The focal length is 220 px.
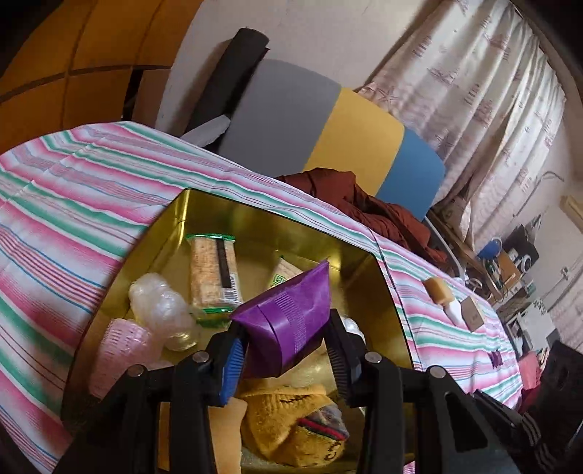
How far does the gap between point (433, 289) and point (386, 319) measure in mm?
284

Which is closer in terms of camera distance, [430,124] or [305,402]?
[305,402]

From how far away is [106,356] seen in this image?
0.101m

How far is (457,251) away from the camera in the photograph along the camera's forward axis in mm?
1027

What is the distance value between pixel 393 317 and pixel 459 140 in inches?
54.35

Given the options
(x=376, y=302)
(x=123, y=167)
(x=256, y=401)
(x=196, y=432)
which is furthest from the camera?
(x=123, y=167)

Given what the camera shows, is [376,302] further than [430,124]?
No

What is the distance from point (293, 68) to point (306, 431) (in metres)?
1.114

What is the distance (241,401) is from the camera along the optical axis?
0.416 ft

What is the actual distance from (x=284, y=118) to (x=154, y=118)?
0.795 metres

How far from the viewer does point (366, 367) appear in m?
0.067

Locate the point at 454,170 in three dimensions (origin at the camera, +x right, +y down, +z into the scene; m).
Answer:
(1.054, -0.532, 1.035)

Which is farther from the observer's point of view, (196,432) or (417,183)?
(417,183)

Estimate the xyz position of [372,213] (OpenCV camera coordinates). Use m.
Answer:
(0.276, -0.134, 0.669)

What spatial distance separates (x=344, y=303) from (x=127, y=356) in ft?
0.852

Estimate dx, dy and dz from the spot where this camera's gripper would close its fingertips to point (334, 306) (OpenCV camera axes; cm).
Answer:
(6.2, 3.1, 15.0)

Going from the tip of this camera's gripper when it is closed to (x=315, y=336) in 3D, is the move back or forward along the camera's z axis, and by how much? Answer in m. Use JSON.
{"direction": "back", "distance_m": 0.038}

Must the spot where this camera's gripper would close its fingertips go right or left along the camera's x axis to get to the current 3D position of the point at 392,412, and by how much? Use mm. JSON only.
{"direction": "right", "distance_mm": 28}

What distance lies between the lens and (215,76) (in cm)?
75.2

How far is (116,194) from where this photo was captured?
25.0 cm

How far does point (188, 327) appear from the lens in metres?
0.158

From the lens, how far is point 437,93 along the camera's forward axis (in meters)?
0.806

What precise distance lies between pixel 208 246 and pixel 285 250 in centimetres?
11.1

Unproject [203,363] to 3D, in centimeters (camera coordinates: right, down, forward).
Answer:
(-3.0, 3.9, 7.0)

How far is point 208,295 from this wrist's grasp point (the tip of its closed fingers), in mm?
95

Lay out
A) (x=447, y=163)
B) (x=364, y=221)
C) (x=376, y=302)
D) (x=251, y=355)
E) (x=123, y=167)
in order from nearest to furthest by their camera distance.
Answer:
(x=251, y=355) < (x=376, y=302) < (x=123, y=167) < (x=364, y=221) < (x=447, y=163)

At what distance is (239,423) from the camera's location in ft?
0.378
